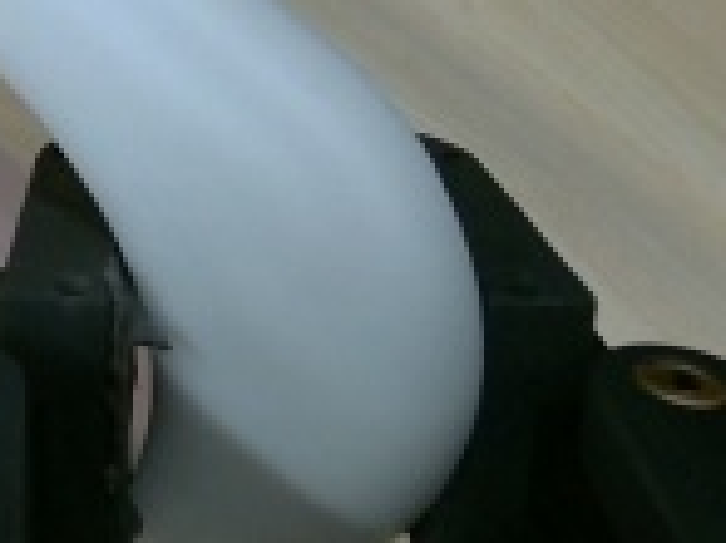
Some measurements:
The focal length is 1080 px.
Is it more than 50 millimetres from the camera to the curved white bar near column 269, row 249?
yes
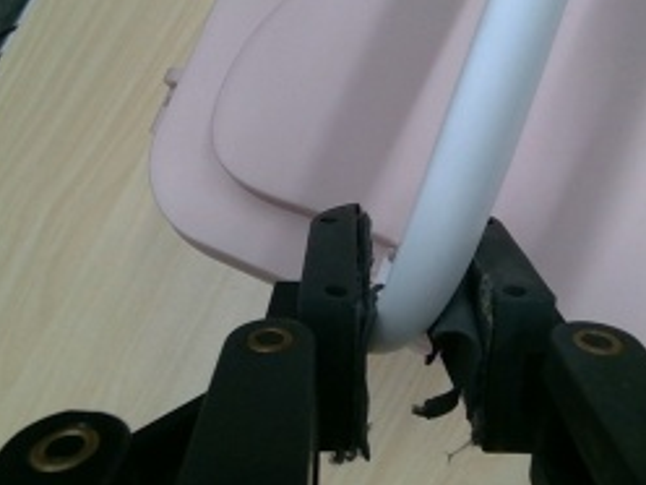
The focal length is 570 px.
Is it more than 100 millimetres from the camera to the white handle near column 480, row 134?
no
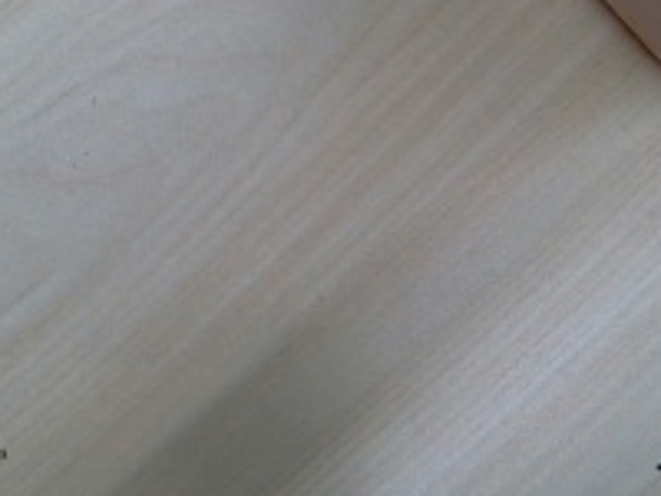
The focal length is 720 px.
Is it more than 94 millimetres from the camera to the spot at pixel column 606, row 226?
yes
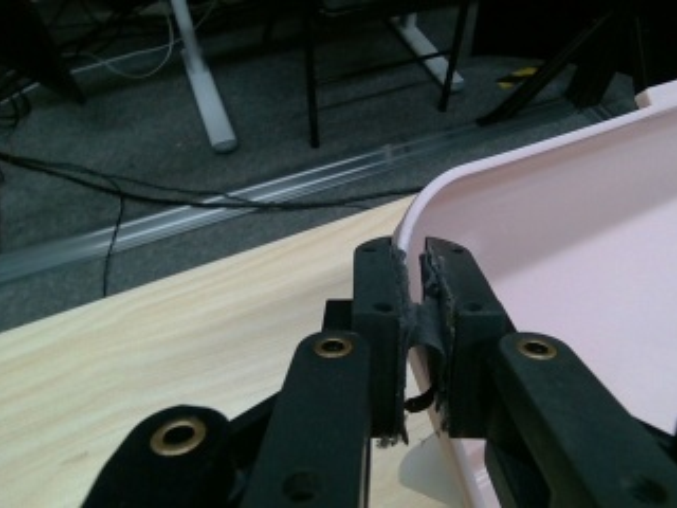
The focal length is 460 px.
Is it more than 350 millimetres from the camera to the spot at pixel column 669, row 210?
no
